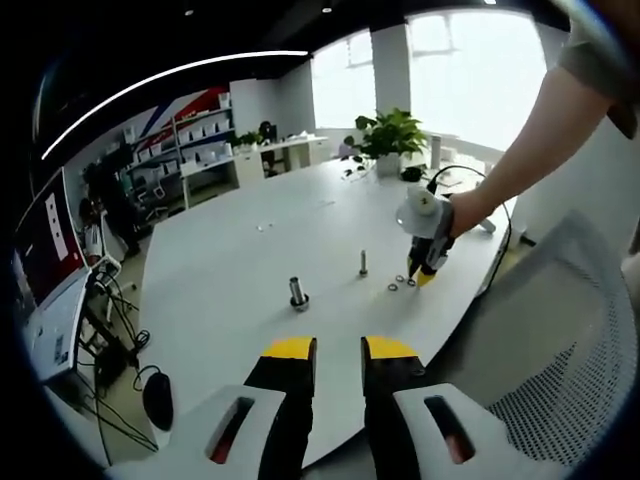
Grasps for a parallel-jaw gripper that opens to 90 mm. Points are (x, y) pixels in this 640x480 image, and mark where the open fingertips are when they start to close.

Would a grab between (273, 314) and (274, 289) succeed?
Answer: No

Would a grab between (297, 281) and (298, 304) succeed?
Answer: Yes

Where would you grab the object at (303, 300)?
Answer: [[284, 287], [310, 298]]

